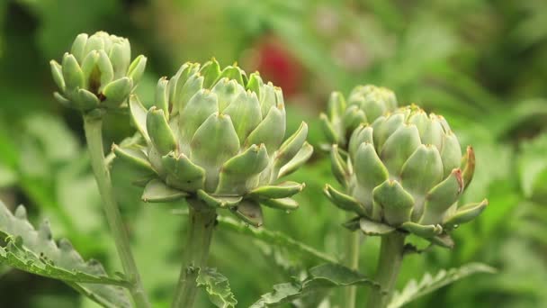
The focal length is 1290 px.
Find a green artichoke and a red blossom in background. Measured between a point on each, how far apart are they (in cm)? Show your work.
Green artichoke: at (218, 142), depth ≈ 62.3 cm
Red blossom in background: at (276, 65), depth ≈ 157.9 cm
Offset in the image plane ≈ 10.7 cm
Depth offset = 157.9 - 62.3 = 95.6 cm
Straight-line distance = √(offset in the image plane² + depth offset²) = √(10.7² + 95.6²) = 96.2 cm
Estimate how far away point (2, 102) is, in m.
1.40
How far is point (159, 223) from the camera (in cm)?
116.1
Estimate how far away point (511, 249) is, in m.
1.27
